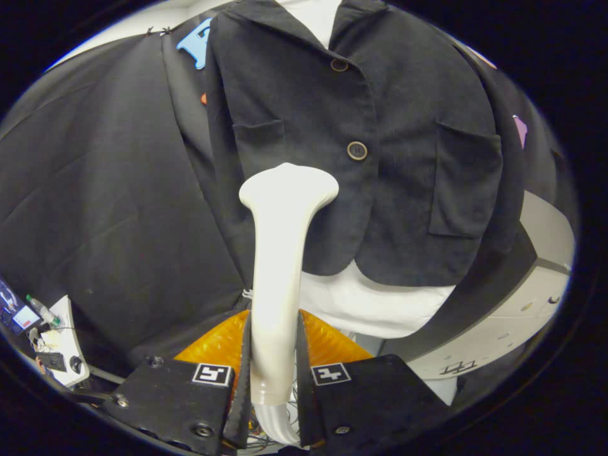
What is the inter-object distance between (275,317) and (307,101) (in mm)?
228

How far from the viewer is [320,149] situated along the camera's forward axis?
202 millimetres

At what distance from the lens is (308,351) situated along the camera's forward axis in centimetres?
8.6

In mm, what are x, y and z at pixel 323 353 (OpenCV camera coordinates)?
(13, 73, 85)

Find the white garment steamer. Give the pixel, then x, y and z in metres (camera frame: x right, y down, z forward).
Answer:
(280, 253), at (-0.015, 0.019, 0.134)

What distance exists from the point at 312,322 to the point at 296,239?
0.066 metres

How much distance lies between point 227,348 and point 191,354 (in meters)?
0.021

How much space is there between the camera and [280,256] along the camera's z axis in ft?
0.435

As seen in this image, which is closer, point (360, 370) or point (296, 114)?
point (360, 370)

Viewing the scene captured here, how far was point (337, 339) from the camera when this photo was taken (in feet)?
0.324

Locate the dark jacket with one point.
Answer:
(372, 126)

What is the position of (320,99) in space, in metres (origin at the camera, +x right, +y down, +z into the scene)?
(0.023, -0.154, 0.172)

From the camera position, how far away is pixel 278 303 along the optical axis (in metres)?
0.117

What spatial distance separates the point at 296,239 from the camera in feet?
0.462

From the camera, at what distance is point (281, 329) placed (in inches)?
4.26

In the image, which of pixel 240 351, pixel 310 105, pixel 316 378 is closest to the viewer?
pixel 316 378

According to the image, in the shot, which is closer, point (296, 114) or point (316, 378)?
point (316, 378)

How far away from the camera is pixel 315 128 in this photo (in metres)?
0.193

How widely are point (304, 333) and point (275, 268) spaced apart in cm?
5.1
